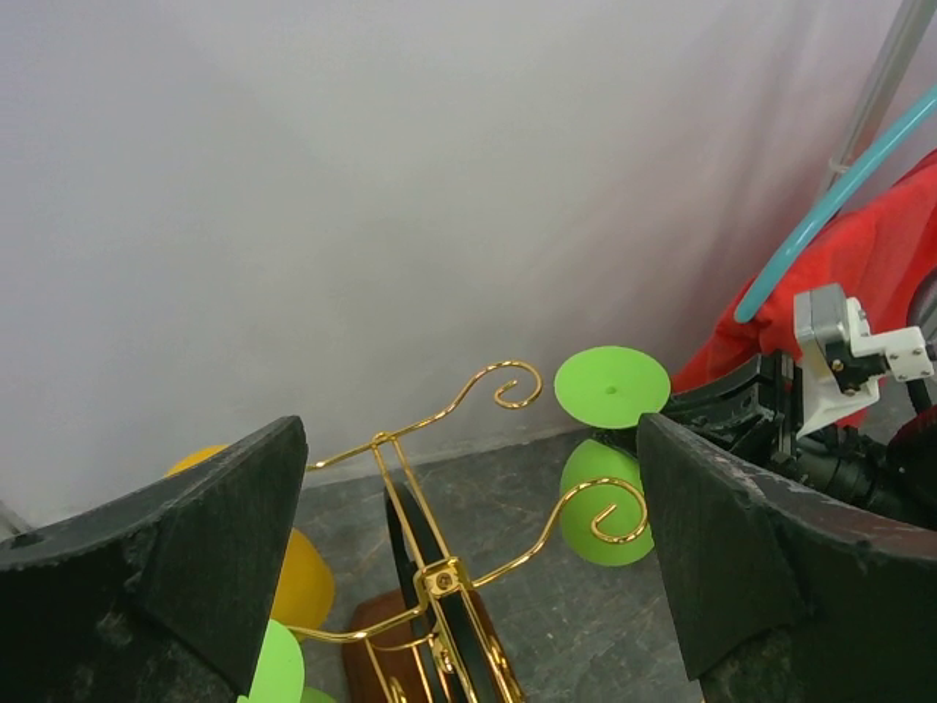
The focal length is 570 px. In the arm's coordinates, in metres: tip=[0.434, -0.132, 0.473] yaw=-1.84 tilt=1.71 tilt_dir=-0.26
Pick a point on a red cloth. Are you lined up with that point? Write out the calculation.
Red cloth: at (876, 249)
Spot straight below the gripper: (470, 662)
Error right in the picture ≈ 0.271 m
Error up in the picture ≈ 0.226 m
Picture right, in the arm's axes = (cos(yaw), sin(yaw)) = (cos(-1.84), sin(-1.84)) = (-0.266, -0.964)
Picture up, in the arm's axes = (-sin(yaw), cos(yaw)) = (0.964, -0.266)
Move = error right × picture right + error up × picture up = 0.271 × (-0.266, -0.964) + 0.226 × (0.964, -0.266) = (0.146, -0.321) m
Target = tip + move = (0.434, -0.132) + (0.146, -0.321) = (0.580, -0.453) m
Distance to move = √(0.146² + (-0.321)²) = 0.353 m
Lined up (within 0.02 m)? 0.353 ≥ 0.02, so no
